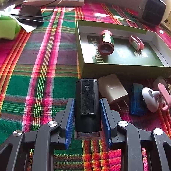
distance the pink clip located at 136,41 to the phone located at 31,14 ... 296mm
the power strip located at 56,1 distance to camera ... 396mm
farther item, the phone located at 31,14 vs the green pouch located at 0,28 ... the phone
